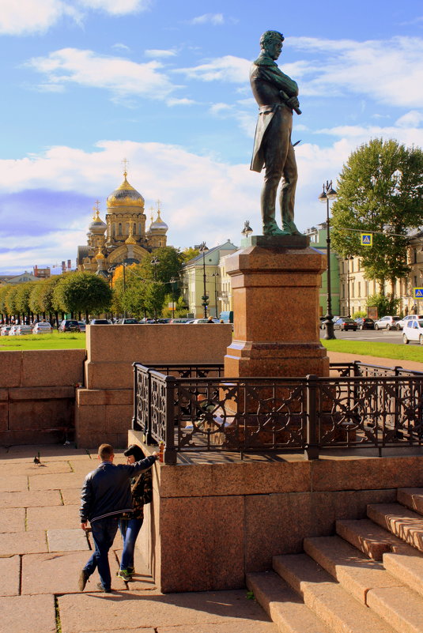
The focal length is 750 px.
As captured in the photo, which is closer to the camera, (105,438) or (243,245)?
(243,245)

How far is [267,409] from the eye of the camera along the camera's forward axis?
23.9ft

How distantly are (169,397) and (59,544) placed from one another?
2.22m

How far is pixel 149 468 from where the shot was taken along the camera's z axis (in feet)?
22.4

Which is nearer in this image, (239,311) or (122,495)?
(122,495)

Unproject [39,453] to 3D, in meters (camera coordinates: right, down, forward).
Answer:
(-2.84, 2.27, 12.45)

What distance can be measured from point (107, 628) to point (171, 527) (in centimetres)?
103

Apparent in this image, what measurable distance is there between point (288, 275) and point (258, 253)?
397 mm

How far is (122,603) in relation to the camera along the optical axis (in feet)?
19.8

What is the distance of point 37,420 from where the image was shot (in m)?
13.4

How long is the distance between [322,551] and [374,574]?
0.71 meters

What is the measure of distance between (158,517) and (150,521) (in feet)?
2.00

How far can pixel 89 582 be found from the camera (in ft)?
21.4

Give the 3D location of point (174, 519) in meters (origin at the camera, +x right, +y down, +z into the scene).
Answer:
(-0.31, 1.69, 6.26)

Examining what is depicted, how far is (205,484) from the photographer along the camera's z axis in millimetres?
6270

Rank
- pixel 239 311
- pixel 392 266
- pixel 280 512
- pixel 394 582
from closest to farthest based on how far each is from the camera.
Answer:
pixel 394 582, pixel 280 512, pixel 239 311, pixel 392 266

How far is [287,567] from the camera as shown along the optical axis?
6078 millimetres

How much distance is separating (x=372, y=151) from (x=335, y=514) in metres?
67.5

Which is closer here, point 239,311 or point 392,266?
point 239,311

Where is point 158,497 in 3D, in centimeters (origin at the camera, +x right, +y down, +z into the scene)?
(-45, 152, 631)

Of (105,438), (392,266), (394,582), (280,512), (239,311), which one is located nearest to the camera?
(394,582)

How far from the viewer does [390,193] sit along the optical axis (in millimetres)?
71125

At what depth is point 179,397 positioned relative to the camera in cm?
633
